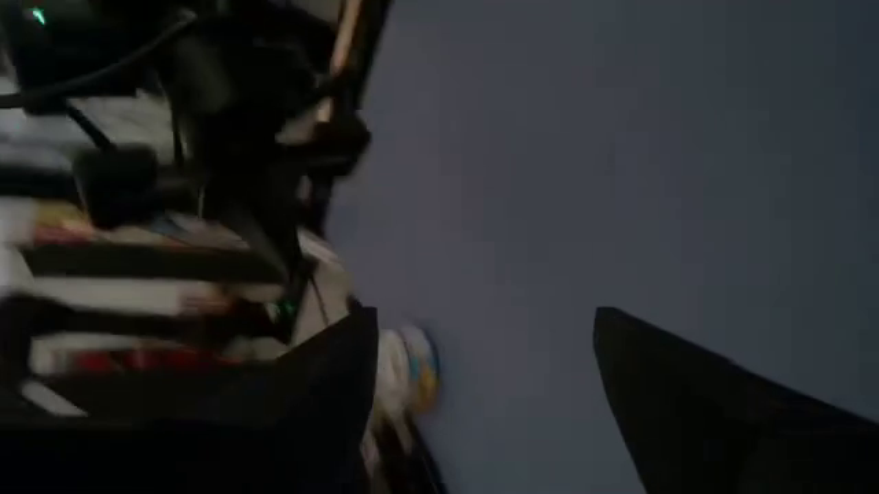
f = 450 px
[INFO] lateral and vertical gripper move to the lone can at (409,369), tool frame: 0.040 metres left, 0.184 metres down
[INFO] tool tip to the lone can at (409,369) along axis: 0.238 metres
